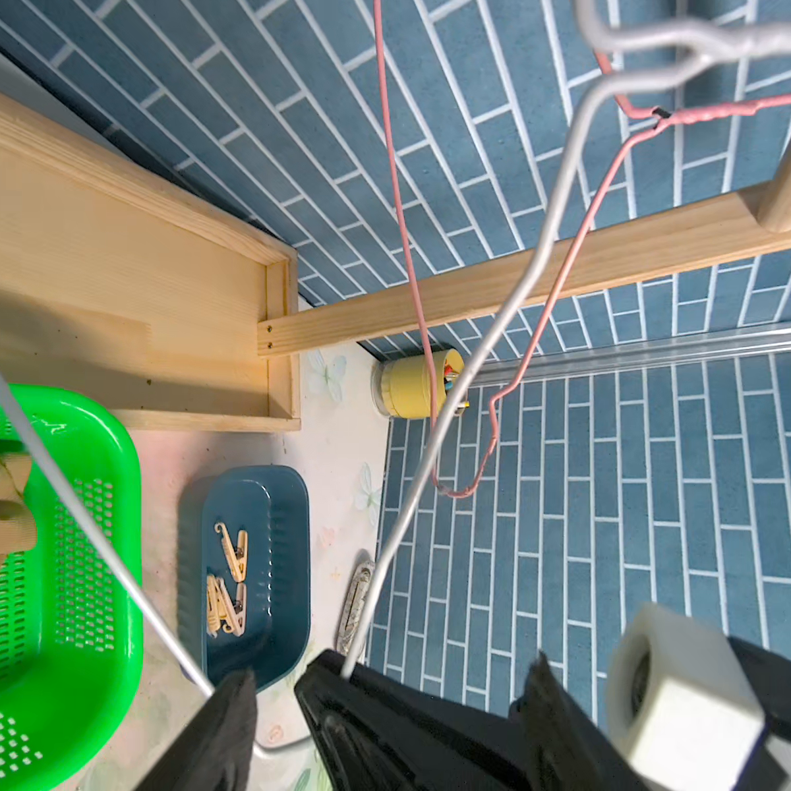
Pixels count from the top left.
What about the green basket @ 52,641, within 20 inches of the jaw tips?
Yes.
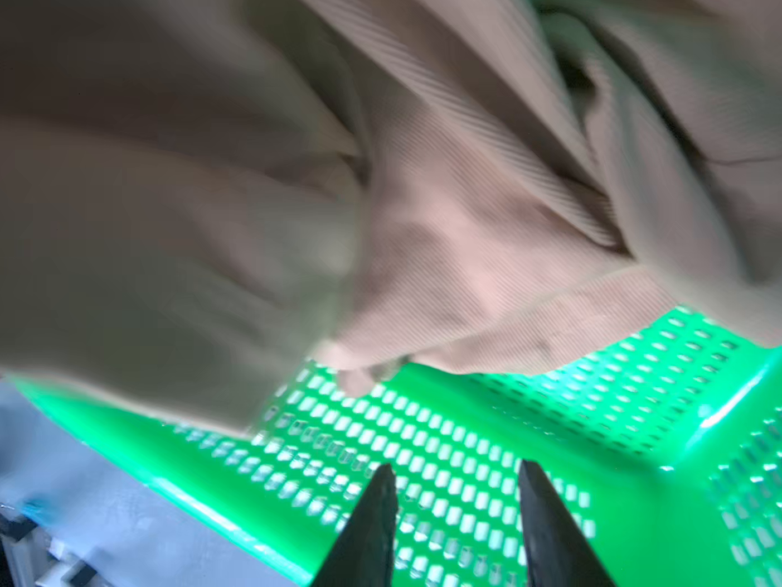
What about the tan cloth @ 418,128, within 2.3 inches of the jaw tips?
No.
